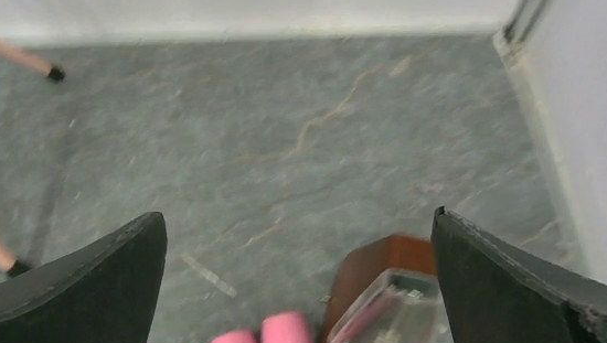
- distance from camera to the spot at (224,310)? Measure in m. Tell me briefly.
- The spot at (224,310) has a depth from the camera of 0.458 m.
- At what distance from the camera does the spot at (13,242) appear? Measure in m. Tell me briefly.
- The spot at (13,242) appears at a camera distance of 0.487 m.
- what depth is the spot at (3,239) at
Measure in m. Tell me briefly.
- From the viewpoint of this photo, the spot at (3,239) is 0.488 m away.
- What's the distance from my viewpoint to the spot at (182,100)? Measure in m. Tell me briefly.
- The spot at (182,100) is at a depth of 0.572 m.
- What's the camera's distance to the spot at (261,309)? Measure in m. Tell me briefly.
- Measured from the camera, the spot at (261,309) is 0.459 m away.
